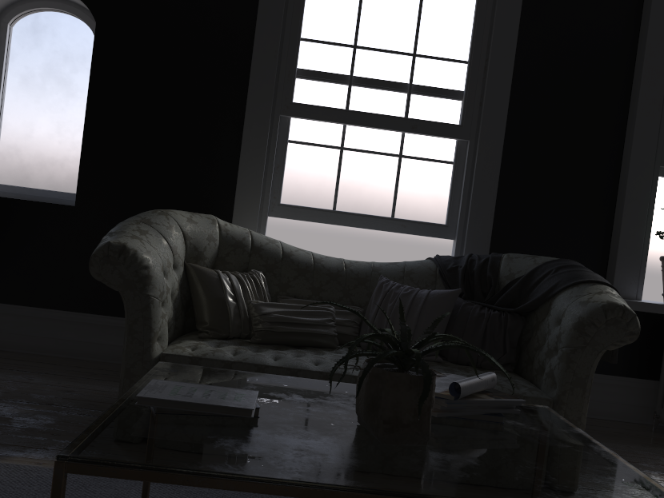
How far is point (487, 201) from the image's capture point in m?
5.06

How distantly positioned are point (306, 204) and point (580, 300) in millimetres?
2122

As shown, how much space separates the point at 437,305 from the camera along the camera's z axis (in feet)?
13.6

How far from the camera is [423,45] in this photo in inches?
200

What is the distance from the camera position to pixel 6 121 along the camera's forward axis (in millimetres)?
5364

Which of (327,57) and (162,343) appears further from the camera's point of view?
(327,57)

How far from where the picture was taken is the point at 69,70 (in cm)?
538

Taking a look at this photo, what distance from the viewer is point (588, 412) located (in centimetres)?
523

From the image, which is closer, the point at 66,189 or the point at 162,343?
the point at 162,343

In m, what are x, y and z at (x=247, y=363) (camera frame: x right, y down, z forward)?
(-0.42, 0.57, 3.52)

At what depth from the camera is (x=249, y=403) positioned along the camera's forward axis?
6.23 feet

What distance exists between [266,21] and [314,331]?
7.54 feet

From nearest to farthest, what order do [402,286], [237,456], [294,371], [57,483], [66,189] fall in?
[57,483] → [237,456] → [294,371] → [402,286] → [66,189]

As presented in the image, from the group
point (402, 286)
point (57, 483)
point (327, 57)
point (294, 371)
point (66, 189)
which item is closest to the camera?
point (57, 483)

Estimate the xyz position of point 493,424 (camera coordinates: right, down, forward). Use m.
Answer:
(0.51, 0.55, 2.24)

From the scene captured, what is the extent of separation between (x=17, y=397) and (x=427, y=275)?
2508 millimetres

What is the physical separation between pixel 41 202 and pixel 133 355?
2114 millimetres

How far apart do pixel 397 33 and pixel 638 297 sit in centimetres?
259

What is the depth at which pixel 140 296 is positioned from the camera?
3455 mm

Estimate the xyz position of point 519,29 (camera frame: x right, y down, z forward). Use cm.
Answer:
(137, -160, 519)

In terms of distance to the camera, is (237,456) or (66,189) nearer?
(237,456)

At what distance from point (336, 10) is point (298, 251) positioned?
1.78 meters

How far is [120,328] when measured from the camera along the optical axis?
508cm
